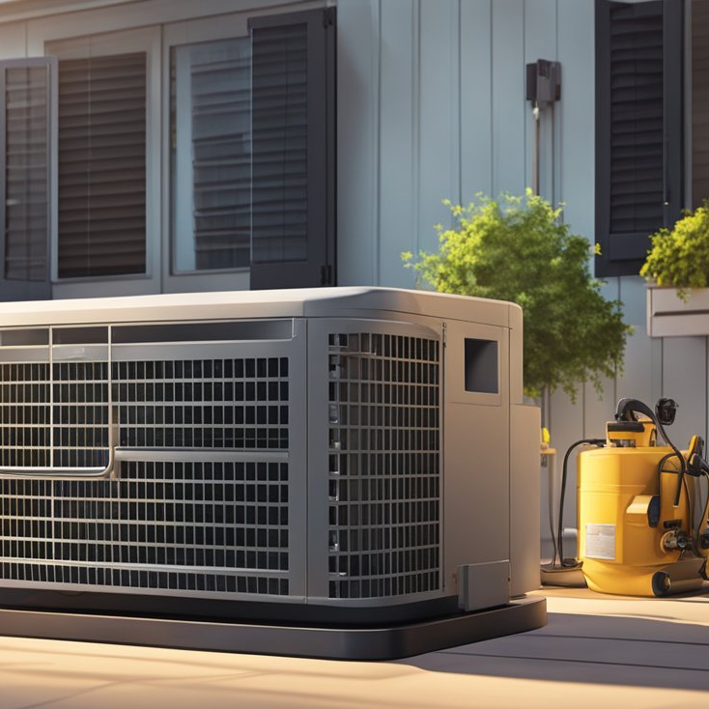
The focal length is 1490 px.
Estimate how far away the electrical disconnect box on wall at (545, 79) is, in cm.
633.2
